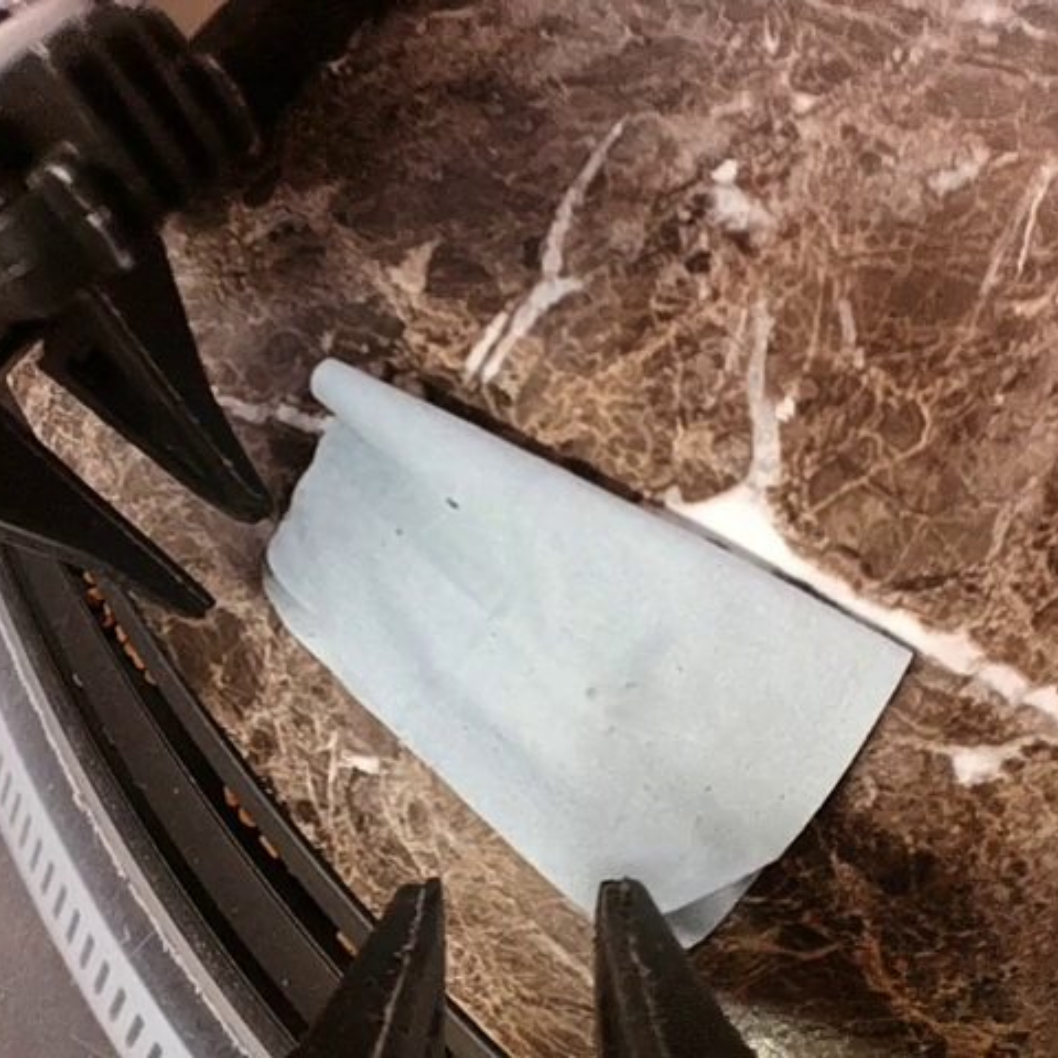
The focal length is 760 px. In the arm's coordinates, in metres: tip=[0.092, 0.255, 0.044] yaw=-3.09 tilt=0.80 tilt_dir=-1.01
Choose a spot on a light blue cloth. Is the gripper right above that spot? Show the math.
Light blue cloth: at (649, 710)
Spot straight below the gripper: (614, 862)
Offset right in the image: about 0.007 m
Offset up in the image: about 0.028 m
Image right, in the arm's axes = (cos(yaw), sin(yaw)) = (cos(-3.09), sin(-3.09)) = (-0.999, -0.052)
Image up, in the arm's axes = (-sin(yaw), cos(yaw)) = (0.052, -0.999)
Move = offset right * image right + offset up * image up = 0.007 * (-0.999, -0.052) + 0.028 * (0.052, -0.999) = (-0.006, -0.028) m
Goal = tip + move = (0.092, 0.255) + (-0.006, -0.028) = (0.086, 0.227) m
Length of the move = sqrt((-0.006)^2 + (-0.028)^2) = 0.029 m
Lined up (within 0.02 m)? 0.029 >= 0.02, so no
